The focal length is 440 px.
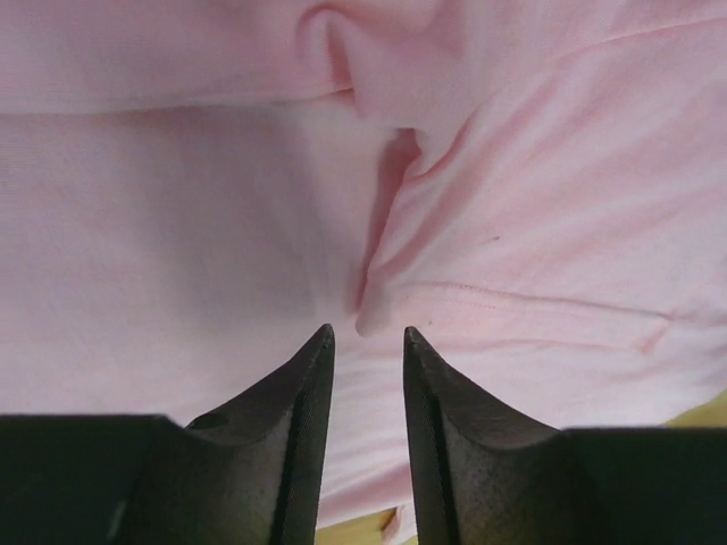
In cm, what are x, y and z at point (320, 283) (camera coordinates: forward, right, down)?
(14.6, -1.7, 0.2)

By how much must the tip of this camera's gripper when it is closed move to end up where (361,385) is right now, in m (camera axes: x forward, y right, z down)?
(0.037, -0.003, 0.026)

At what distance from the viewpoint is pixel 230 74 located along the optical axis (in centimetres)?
10.1

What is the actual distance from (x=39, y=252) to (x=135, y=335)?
0.121 feet

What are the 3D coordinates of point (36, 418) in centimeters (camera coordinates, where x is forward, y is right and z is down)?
(3.3, -2.5, 1.1)

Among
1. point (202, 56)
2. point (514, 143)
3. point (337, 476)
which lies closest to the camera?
point (202, 56)

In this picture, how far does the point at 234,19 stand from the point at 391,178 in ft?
0.186

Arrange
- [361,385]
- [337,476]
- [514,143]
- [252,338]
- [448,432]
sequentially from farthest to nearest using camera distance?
[337,476]
[361,385]
[252,338]
[514,143]
[448,432]

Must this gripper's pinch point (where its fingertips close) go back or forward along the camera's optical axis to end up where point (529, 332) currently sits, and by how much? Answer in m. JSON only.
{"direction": "forward", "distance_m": 0.048}

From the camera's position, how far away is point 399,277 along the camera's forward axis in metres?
0.149

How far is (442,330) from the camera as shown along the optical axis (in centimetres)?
18.0

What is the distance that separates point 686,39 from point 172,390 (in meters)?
0.198

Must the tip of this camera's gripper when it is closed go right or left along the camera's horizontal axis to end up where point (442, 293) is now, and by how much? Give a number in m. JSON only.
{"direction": "right", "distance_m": 0.028}

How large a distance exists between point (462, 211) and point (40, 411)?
0.506 feet

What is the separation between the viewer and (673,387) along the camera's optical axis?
0.903 ft

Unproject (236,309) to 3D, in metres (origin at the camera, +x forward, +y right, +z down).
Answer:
(0.143, -0.044, 0.011)

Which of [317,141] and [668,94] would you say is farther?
[668,94]

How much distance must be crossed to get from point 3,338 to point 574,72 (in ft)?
0.588

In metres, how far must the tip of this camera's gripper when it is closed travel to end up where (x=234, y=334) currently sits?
0.045

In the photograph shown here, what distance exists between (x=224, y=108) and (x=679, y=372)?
291 mm

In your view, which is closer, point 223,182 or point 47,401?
point 223,182

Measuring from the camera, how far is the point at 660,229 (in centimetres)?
17.7

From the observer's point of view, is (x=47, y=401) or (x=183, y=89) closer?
(x=183, y=89)

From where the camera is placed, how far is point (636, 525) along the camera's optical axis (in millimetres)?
29

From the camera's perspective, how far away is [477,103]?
0.118 metres

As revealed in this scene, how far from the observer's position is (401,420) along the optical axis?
212 mm

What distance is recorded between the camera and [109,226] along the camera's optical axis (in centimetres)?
11.5
